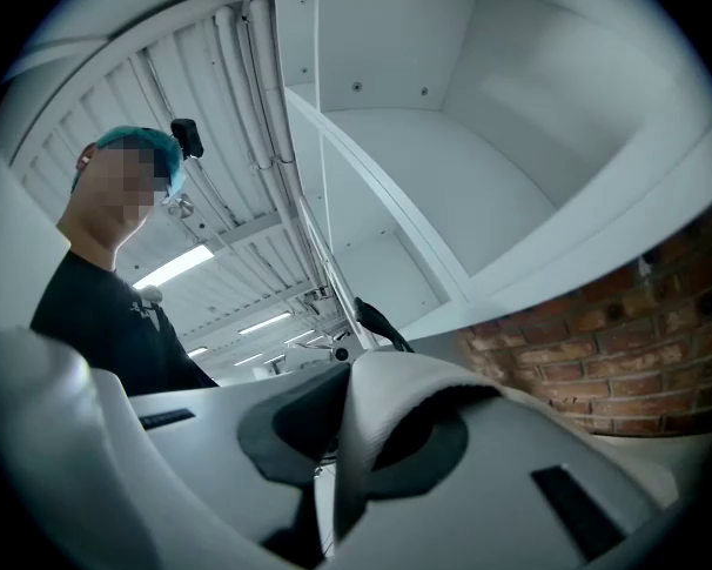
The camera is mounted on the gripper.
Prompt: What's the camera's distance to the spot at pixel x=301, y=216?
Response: 5.3 ft

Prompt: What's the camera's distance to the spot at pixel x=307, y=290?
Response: 11.9 ft

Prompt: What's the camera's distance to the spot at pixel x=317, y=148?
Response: 1.7 ft

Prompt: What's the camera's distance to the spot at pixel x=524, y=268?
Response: 0.2 ft

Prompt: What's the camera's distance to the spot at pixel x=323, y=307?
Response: 13.3 ft

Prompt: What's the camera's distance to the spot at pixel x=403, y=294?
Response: 1.8 ft

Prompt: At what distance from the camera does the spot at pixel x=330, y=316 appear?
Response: 14.0 ft

